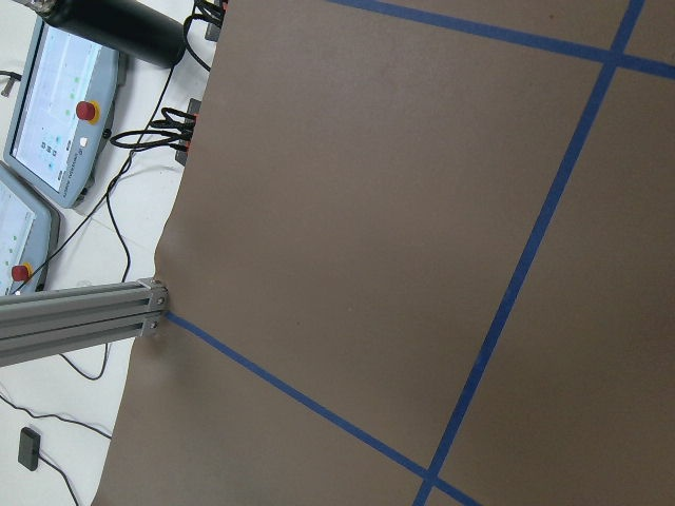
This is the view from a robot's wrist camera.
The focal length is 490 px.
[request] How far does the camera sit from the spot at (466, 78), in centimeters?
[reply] Estimated at 43.2 cm.
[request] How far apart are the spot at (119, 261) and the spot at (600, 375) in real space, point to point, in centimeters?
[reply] About 71.0 cm, straight-line.
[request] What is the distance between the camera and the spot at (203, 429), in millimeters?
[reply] That's 590 mm.
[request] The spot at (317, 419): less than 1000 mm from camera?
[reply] Yes.
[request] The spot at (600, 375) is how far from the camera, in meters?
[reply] The depth is 0.392 m.
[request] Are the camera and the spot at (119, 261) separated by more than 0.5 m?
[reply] Yes.
